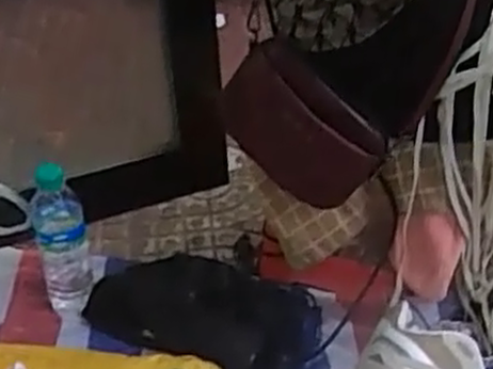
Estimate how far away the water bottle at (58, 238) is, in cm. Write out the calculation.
Edge pixels: (46, 161), (76, 314)
Actual size ~ 19.8 cm
Size in pixels = sqrt((76 - 46)**2 + (314 - 161)**2) = 156 px
Focal length ~ 800 px
Depth = focal length * actual size / size in pixels = 800 * 19.8 / 156 = 101.5 cm
